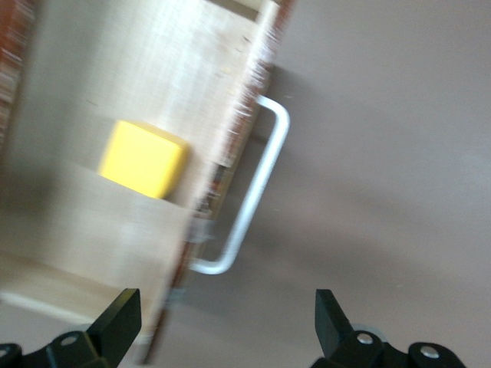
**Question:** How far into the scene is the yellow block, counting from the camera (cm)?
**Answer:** About 23.8 cm.

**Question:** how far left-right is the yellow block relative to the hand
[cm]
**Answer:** Something like 7.3 cm to the left.

